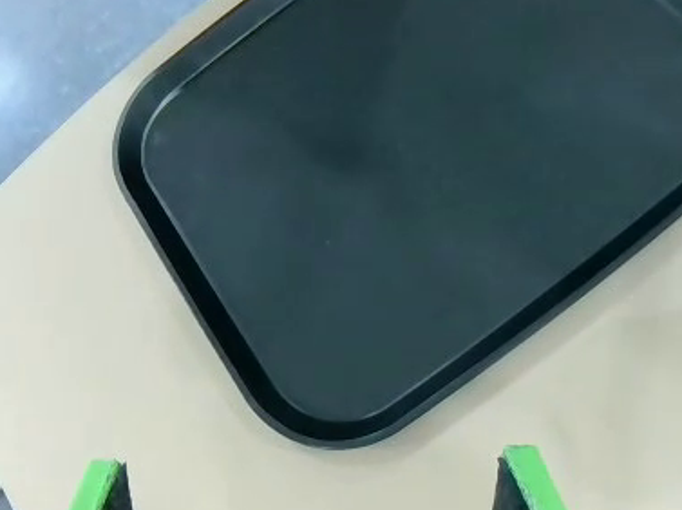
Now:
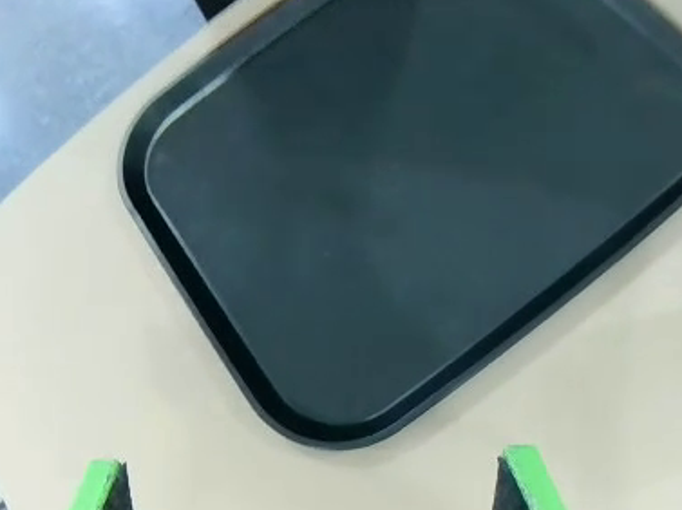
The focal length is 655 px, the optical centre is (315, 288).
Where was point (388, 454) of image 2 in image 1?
[389, 453]
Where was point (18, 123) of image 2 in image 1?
[38, 94]
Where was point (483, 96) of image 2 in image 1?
[495, 75]
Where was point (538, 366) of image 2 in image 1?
[548, 364]
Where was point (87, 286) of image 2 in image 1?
[86, 274]
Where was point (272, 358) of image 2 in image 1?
[271, 352]
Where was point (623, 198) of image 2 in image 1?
[642, 185]
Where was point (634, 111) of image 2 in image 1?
[656, 91]
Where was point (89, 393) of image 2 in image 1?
[88, 383]
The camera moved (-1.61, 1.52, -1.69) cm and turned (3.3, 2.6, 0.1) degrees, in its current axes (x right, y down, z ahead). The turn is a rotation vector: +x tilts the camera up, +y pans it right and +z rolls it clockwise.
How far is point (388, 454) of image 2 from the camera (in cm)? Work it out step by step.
Same point in image 1: (389, 453)
Lens distortion: small
Without the rotation = (389, 453) rotated by (-3.3, -2.6, -0.1) degrees = (360, 493)
Disparity in y = 493 − 454 = 39 px
Pixels from centre = 493 − 288 = 205 px
Depth = (focal length × move down − pixels from centre × move ahead) ÷ disparity = (655 × 1.52 − 205 × (-1.69)) ÷ 39 = (995.6 − (-346.45)) ÷ 39 = 1342.05 ÷ 39 = 34.4 cm
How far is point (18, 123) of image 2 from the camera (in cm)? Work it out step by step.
Same point in image 1: (38, 94)
Lens distortion: too large to triangulate
Depth by eye ≈ 161.4 cm
